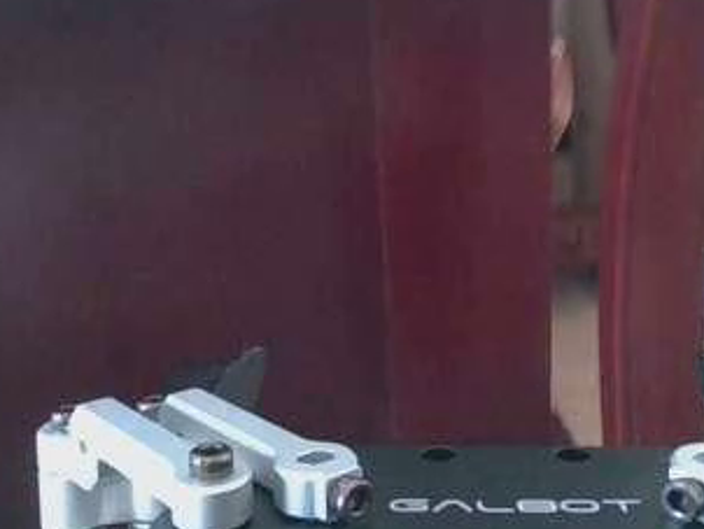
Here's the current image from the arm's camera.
Prompt: Quick check: how far is the spot at (532, 31) from the spot at (255, 59)?
A: 47.1 centimeters
B: 26.7 centimeters
C: 146.0 centimeters
D: 82.9 centimeters
Response: B

Prompt: Please compute the straight-line distance between the spot at (297, 229) and the spot at (315, 259).
A: 3.8 centimeters
B: 1.9 centimeters
Response: A

Prompt: Depth reading at the spot at (297, 229)?
A: 134.7 centimeters
B: 92.5 centimeters
Response: B

Prompt: From the spot at (171, 334), how far is the spot at (257, 283)?
A: 7.0 centimeters
B: 14.3 centimeters
C: 10.0 centimeters
D: 20.5 centimeters
Response: C

